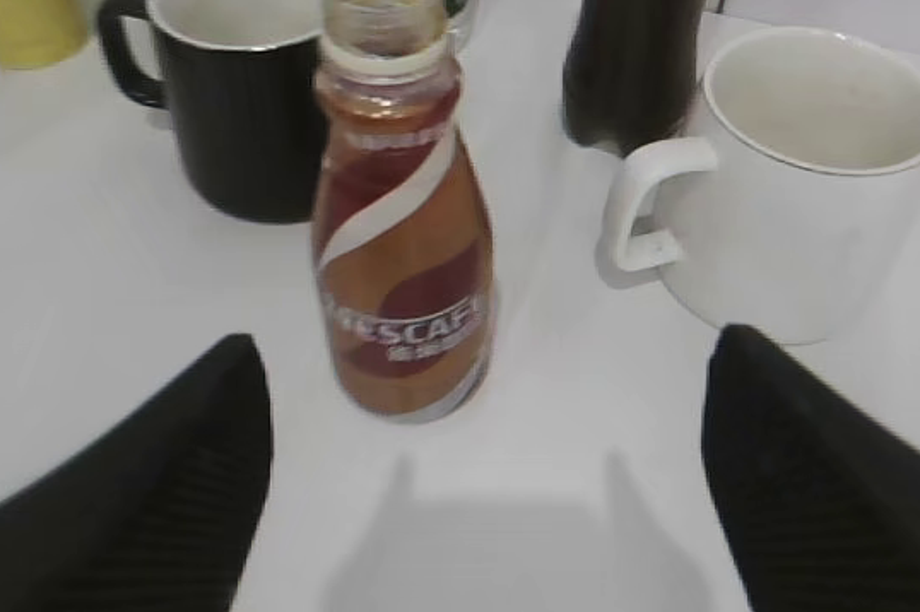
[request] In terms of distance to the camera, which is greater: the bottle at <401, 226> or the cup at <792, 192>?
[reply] cup
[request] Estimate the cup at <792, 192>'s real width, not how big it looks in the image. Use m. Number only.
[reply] 0.090
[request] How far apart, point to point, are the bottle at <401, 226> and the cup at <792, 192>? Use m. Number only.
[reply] 0.128
